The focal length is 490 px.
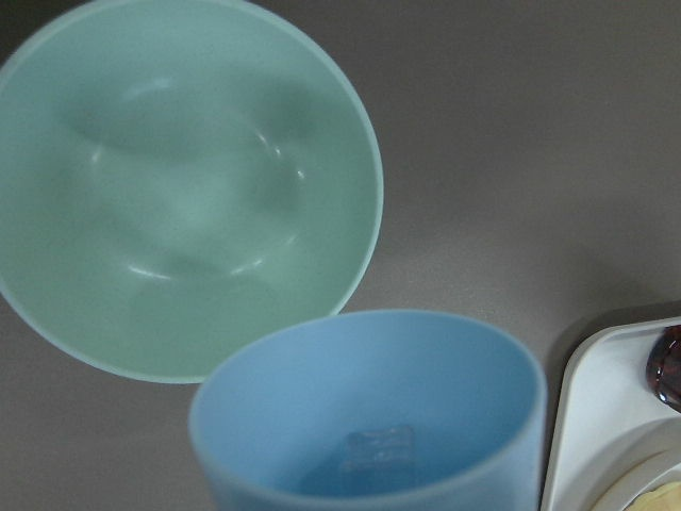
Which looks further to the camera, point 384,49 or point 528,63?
point 528,63

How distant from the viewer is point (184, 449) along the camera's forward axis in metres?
0.25

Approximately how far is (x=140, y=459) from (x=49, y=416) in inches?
1.89

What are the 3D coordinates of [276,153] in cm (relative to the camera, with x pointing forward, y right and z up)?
(22.8, -3.0, 4.8)

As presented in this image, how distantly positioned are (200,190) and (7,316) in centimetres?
9.8

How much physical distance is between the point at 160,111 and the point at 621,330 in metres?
0.30

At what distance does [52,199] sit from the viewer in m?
0.20

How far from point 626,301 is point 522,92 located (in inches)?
6.36

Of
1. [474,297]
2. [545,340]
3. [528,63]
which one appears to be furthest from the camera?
[545,340]

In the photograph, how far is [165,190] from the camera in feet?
0.72

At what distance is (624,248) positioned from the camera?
0.31 metres

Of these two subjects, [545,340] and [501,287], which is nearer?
[501,287]

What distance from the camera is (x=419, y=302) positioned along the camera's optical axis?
274mm

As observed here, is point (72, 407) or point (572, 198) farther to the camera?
point (572, 198)

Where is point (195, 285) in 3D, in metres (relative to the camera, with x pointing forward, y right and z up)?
(0.231, -0.068, -0.013)

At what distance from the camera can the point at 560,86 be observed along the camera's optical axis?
10.51 inches

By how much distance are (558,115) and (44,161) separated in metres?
0.25

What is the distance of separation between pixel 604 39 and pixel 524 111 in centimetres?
6.2

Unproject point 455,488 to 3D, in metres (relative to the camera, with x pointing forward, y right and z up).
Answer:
(0.126, 0.029, -0.059)

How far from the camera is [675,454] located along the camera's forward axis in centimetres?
36.0

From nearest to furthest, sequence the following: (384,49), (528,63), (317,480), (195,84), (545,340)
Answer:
1. (317,480)
2. (195,84)
3. (384,49)
4. (528,63)
5. (545,340)

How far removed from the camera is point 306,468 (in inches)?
6.36

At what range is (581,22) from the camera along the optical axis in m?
0.26
